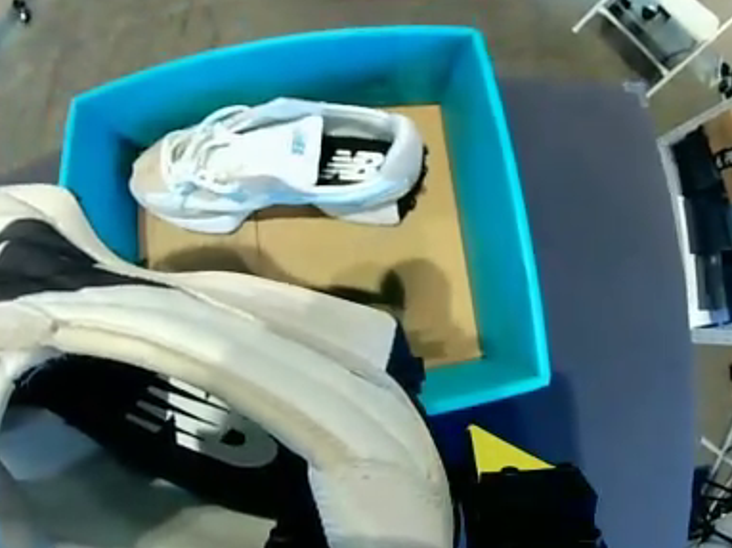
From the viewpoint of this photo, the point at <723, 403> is 118.8 centimeters away.
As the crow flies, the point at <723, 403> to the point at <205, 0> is 281.7 centimeters.
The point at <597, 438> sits 39.9 centimeters from the camera.
